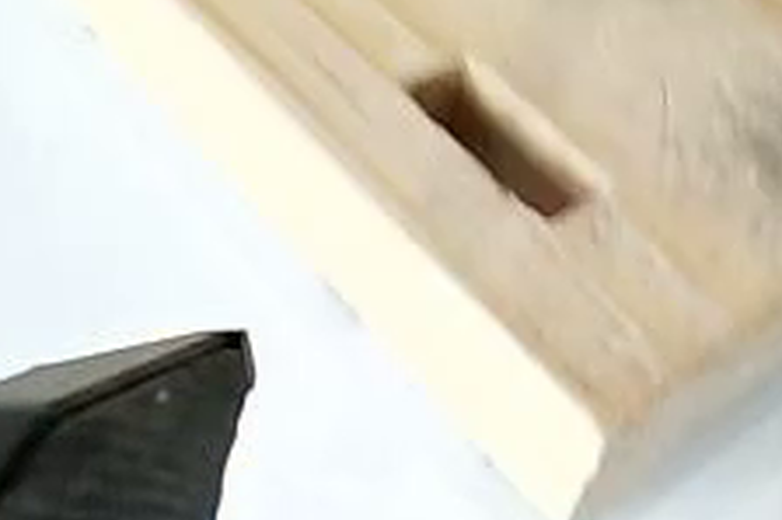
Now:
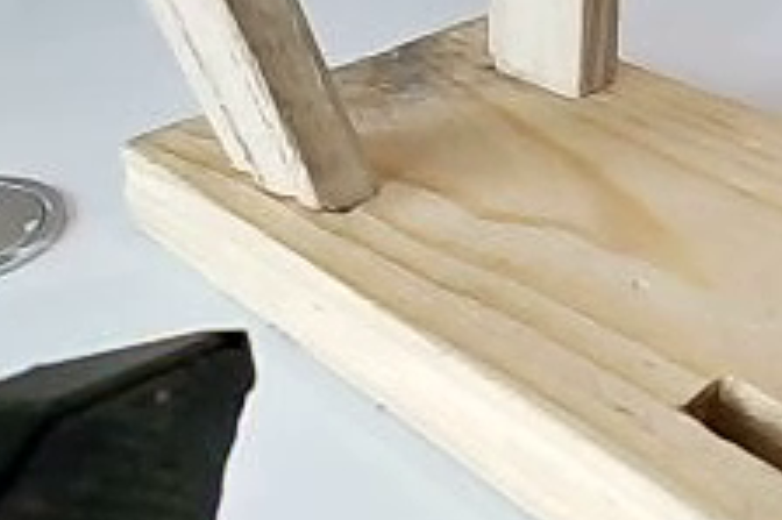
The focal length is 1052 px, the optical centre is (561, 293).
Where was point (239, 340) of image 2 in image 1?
on the gripper
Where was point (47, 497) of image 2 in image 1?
on the gripper
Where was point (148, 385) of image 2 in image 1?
on the gripper
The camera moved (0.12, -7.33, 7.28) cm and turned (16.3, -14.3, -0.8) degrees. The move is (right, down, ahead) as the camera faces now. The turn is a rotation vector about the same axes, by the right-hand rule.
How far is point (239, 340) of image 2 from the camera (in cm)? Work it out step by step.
Same point in image 1: it moves with the camera, so can't triangulate
Depth by eye ≈ 9.6 cm
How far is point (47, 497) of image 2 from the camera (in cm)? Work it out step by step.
Same point in image 1: it moves with the camera, so can't triangulate
Depth by eye ≈ 6.6 cm
